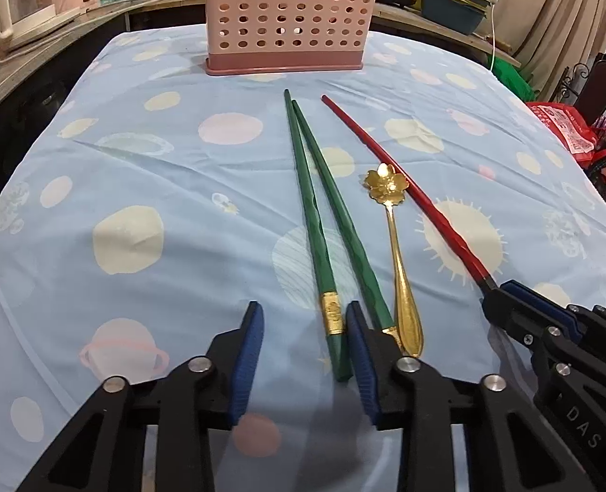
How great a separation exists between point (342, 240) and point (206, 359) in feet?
0.32

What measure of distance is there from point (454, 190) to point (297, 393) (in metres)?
0.17

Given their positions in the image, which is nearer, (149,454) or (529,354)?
(149,454)

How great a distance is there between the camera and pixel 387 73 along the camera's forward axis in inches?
11.95

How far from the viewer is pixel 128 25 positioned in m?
0.47

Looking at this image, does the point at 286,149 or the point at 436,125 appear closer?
the point at 286,149

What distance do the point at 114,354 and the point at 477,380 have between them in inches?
6.68

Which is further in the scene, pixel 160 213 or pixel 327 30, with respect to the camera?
pixel 327 30

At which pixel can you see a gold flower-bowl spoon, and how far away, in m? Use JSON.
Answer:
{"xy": [398, 247], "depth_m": 0.156}

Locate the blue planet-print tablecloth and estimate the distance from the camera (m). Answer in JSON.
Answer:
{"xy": [149, 171], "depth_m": 0.170}

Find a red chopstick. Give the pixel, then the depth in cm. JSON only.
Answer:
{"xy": [436, 217], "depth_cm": 16.9}

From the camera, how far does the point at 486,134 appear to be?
25.2 centimetres

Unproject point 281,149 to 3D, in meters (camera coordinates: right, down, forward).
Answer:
(-0.015, -0.066, 0.194)

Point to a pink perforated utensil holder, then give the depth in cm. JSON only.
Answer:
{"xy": [283, 7], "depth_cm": 22.1}

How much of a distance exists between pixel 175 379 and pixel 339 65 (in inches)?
13.41

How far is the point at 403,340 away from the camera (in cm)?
12.2

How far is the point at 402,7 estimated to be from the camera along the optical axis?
0.67 m

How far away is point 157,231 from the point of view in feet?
0.48

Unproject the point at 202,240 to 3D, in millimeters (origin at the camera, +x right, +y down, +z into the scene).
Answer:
(-52, -3, 145)

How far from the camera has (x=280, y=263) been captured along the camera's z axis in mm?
143

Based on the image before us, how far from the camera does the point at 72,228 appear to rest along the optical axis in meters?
0.14
